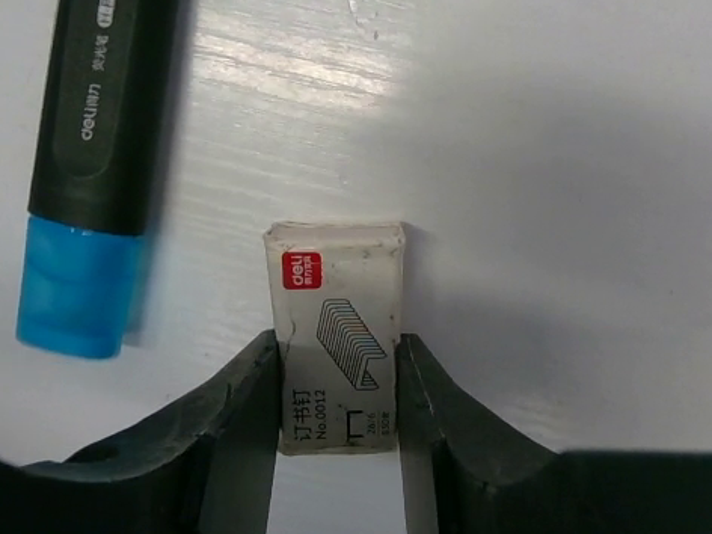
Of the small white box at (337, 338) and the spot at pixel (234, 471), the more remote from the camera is the small white box at (337, 338).
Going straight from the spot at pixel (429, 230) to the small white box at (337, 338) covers 35 mm.
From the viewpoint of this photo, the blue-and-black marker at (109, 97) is 129 mm away.
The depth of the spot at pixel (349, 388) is 133 mm.
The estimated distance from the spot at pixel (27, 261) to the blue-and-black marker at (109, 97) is 44 mm.
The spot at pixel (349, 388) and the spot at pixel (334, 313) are 18 mm apart.
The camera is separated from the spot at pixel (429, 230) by 142 mm.
